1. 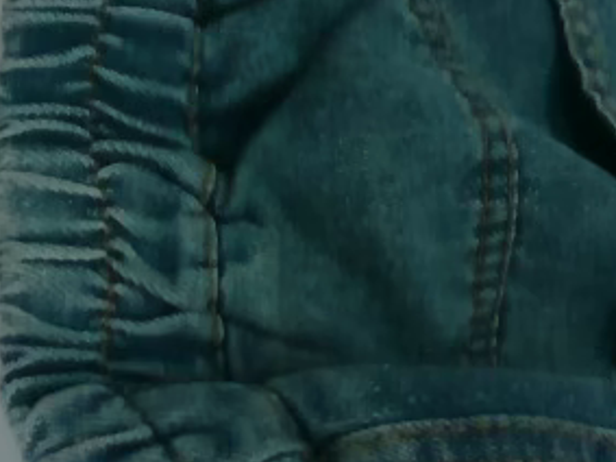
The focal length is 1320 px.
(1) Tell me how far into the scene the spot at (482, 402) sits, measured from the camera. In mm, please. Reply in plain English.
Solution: It's roughly 238 millimeters from the lens.
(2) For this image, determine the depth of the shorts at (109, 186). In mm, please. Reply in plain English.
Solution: It's roughly 219 millimeters from the lens.
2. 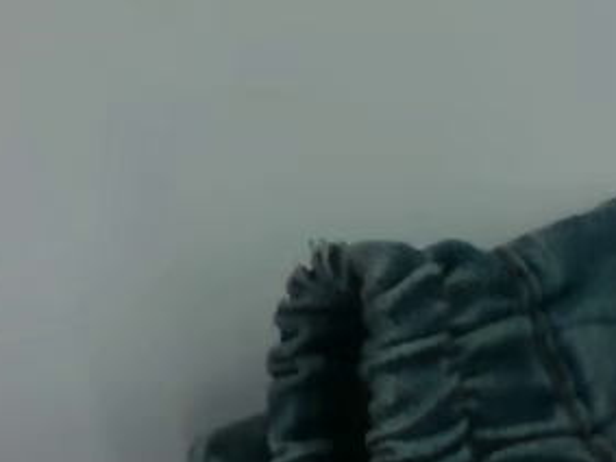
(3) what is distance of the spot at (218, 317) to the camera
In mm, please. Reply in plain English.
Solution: About 298 millimeters.
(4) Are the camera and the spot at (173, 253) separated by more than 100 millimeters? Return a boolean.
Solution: true
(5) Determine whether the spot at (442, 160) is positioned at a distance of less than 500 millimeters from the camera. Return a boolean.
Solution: true
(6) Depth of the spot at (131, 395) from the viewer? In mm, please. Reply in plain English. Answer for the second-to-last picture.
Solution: Roughly 215 millimeters.
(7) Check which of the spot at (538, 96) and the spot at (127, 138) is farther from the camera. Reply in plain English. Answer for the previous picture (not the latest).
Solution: It's the spot at (538, 96).
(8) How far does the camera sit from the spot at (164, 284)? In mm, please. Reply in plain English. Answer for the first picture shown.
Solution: 221 millimeters, roughly.
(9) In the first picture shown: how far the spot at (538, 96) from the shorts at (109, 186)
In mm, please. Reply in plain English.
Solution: They're about 107 millimeters apart.
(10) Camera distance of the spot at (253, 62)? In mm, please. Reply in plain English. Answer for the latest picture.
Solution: Its depth is about 346 millimeters.
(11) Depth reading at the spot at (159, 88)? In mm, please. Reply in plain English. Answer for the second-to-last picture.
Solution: Depth: 226 millimeters.
